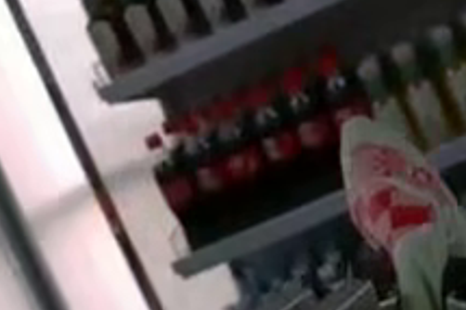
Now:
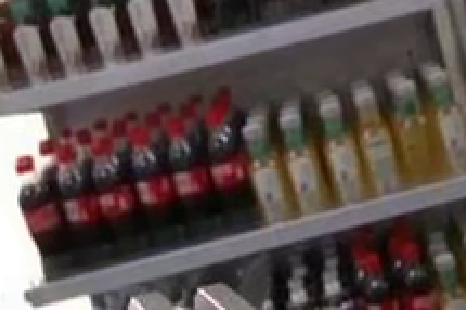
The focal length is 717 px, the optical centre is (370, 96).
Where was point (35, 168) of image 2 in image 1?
[164, 143]
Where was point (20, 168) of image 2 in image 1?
[150, 144]
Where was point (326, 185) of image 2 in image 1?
[449, 113]
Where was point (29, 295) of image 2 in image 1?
[177, 267]
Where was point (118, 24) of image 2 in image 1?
out of view
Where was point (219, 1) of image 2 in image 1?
out of view
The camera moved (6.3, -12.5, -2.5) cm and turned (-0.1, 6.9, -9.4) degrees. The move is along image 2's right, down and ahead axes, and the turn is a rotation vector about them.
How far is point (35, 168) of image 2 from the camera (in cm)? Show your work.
Match in image 1: (164, 143)
Lens distortion: small
With the camera's turn undone = (164, 143) rotated by (0.1, -6.9, 9.4) degrees = (62, 101)
Shift in y = 101 - 168 = -67 px
Pixels from centre = 101 - 96 = 5 px
Depth = (focal length * move down - pixels from centre * move ahead) / shift = (717 * (-12.5) - 5 * (-2.5)) / (-67) = (-8962.5 - (-12.5)) / (-67) = -8950 / (-67) = 133.6 cm
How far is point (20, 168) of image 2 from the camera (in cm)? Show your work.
Match in image 1: (150, 144)
Lens distortion: small
With the camera's turn undone = (150, 144) rotated by (0.1, -6.9, 9.4) degrees = (47, 99)
Shift in y = 99 - 168 = -69 px
Pixels from centre = 99 - 96 = 3 px
Depth = (focal length * move down - pixels from centre * move ahead) / shift = (717 * (-12.5) - 3 * (-2.5)) / (-69) = (-8962.5 - (-7.5)) / (-69) = -8955 / (-69) = 129.8 cm
